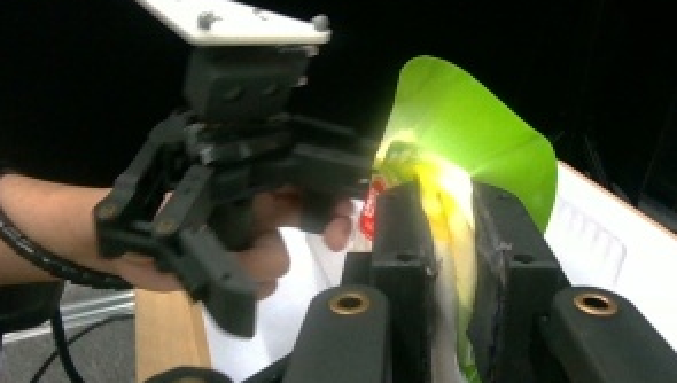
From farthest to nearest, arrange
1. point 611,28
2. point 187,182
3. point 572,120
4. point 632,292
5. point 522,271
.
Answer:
point 572,120, point 611,28, point 632,292, point 187,182, point 522,271

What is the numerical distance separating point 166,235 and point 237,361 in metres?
0.248

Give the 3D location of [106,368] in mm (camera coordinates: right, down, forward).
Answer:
(-573, 442, 1299)

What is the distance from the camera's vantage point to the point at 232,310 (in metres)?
0.177

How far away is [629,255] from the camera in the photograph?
499mm

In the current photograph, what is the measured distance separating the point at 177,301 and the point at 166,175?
0.917 feet

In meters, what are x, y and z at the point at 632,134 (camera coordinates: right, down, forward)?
(0.959, -0.189, 1.534)

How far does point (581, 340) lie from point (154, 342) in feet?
1.451

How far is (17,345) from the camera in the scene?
1.378 meters

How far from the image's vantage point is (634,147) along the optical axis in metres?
1.540

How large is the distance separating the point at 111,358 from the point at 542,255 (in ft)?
4.769

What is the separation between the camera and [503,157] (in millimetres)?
112

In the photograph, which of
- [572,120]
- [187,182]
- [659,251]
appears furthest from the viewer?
[572,120]

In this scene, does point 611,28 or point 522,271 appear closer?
point 522,271

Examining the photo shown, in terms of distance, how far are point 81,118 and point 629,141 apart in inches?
61.13

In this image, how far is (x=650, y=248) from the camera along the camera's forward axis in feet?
1.663

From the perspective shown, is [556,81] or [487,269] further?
[556,81]

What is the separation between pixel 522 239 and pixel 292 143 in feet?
0.612

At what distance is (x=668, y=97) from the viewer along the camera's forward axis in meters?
1.403

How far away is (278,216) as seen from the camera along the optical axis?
28.5 centimetres

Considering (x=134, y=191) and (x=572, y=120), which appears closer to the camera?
(x=134, y=191)

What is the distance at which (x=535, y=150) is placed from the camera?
0.366 ft

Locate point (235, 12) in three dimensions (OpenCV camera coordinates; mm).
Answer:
(-45, -80, 231)
